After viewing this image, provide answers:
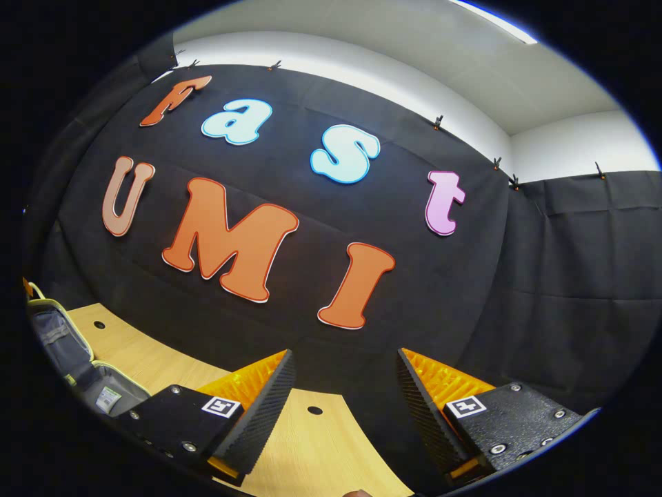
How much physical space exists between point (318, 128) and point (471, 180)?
2.000ft

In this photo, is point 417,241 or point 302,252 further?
point 417,241

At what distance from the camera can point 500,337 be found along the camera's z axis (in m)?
0.614

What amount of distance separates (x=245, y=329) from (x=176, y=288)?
25.8 centimetres

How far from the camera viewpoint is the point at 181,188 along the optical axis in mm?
540

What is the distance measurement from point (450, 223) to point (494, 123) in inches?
54.34

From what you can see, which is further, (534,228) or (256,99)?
(534,228)

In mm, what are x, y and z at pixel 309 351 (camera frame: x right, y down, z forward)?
(-70, 361, 624)

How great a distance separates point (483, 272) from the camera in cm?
72.0

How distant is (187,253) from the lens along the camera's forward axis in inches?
21.60

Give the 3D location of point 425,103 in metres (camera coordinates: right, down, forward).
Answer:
(0.541, -0.995, 0.970)

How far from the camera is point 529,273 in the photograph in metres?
0.611

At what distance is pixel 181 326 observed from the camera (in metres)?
0.559

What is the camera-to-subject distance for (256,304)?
1.937 ft

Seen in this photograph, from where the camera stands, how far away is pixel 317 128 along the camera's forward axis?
60.8 cm

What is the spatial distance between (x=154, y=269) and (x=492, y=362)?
1.259 meters

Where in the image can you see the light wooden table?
[135, 359]

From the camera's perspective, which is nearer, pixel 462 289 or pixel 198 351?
pixel 198 351
